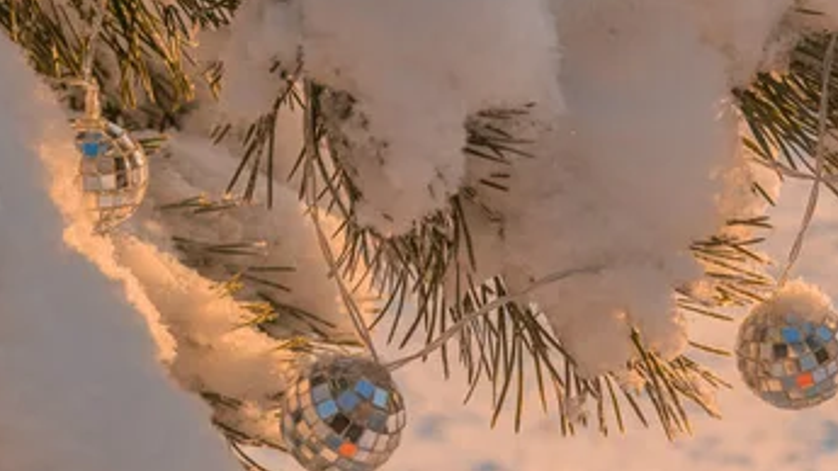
> What's the distance between the hanging ornament located at (108, 166) and the ornament hanging string located at (326, 241) (cm)? Answer in a sentence.
The vector from the hanging ornament located at (108, 166) to the ornament hanging string located at (326, 241) has a length of 5.8 centimeters.
> I'm curious how long the hanging ornament located at (108, 166) is. Give it in cm. Answer in a sentence.
The length of the hanging ornament located at (108, 166) is about 3.7 centimeters.
> Depth reading at the small disco ball located at (343, 416) (cm)? Answer in a sentence.
The small disco ball located at (343, 416) appears at a camera distance of 41.9 centimeters.
> How far away does the hanging ornament located at (108, 166) sit from the point where this was shot (cm)? Answer in a sentence.
The depth at the hanging ornament located at (108, 166) is 41.3 centimeters.
